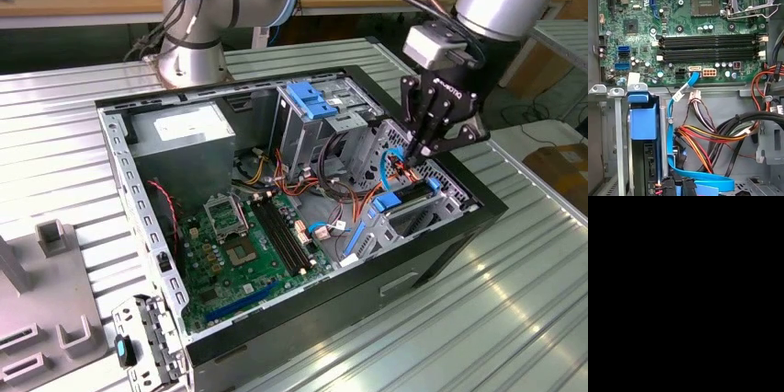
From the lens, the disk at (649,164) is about 7.5 inches away.
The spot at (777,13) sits 13.2 inches from the camera.
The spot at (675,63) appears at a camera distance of 13.2 inches.
